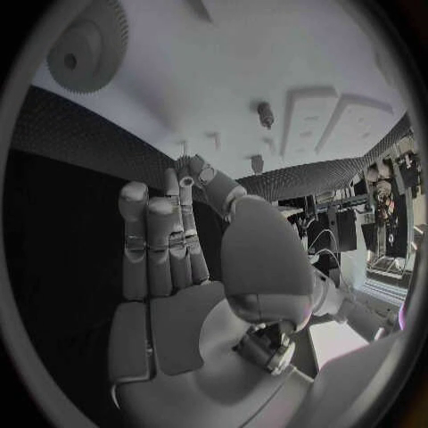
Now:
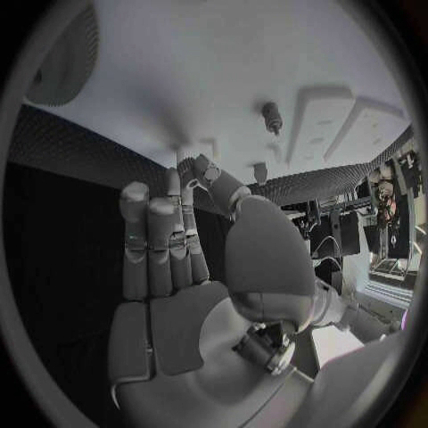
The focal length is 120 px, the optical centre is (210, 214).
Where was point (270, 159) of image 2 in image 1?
[266, 151]
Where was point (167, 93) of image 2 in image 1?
[177, 92]
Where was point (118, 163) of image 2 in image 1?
[126, 154]
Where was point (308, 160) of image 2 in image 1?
[300, 153]
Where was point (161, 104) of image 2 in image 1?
[172, 102]
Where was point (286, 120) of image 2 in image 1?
[278, 117]
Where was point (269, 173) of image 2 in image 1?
[265, 164]
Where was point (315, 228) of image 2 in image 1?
[312, 224]
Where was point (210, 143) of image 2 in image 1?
[213, 136]
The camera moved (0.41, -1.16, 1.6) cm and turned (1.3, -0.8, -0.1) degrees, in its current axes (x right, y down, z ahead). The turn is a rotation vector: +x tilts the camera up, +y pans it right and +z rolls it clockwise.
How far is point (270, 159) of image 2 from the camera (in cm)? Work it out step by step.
In image 1: (266, 151)
Lens distortion: too large to triangulate
Estimated depth: about 15.2 cm
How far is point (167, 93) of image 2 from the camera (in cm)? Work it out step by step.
In image 1: (177, 92)
Lens distortion: too large to triangulate
Estimated depth: about 6.3 cm
